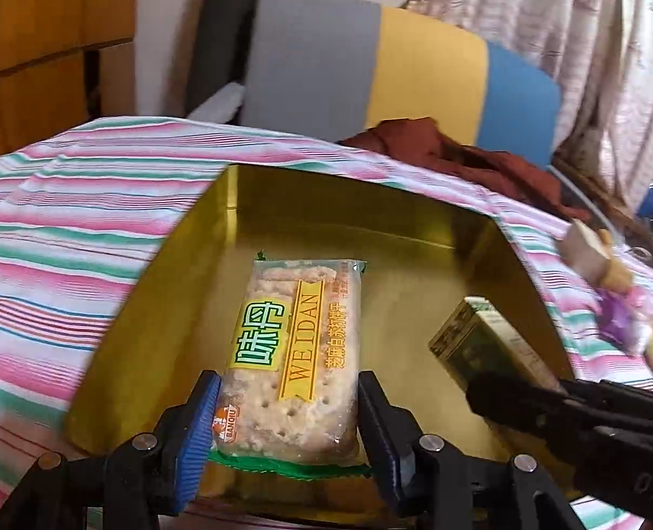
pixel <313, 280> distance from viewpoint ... 14.7 centimetres
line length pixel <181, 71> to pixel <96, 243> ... 115.2 centimetres
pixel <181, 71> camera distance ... 105.4 centimetres
